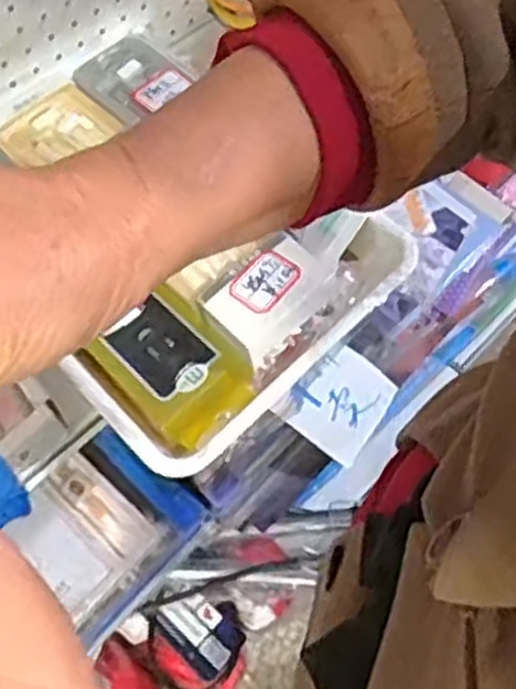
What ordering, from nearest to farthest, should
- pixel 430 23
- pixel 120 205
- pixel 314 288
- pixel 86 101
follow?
pixel 120 205 < pixel 430 23 < pixel 314 288 < pixel 86 101

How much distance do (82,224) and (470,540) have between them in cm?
15.4

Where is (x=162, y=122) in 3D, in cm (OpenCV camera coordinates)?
(-2.7, -6.3, 23.3)

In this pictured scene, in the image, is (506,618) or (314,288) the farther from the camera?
(314,288)

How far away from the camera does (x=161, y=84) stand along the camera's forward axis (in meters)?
0.723

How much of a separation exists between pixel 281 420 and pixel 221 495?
10.3 cm

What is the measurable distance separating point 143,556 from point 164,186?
27.47 inches

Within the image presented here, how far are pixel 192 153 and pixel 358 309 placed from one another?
0.412m

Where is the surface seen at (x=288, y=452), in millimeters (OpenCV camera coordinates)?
(35, 112, 941)

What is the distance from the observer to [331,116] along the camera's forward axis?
0.883 feet

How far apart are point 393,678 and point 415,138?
0.620ft

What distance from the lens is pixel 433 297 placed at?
1.013m

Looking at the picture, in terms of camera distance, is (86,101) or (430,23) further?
(86,101)

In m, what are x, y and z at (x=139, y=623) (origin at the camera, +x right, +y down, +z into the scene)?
(-0.144, 0.339, 1.148)

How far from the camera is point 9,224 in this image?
198mm

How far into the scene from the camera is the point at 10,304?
19.4 centimetres

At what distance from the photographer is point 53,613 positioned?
0.288 meters

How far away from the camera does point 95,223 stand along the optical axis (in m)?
0.213

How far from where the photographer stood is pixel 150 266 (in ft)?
0.738

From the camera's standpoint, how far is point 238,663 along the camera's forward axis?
1.130 meters

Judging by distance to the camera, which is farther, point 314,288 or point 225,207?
point 314,288

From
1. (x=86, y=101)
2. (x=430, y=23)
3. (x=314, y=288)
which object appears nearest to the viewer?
(x=430, y=23)

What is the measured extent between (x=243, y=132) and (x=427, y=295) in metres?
0.795
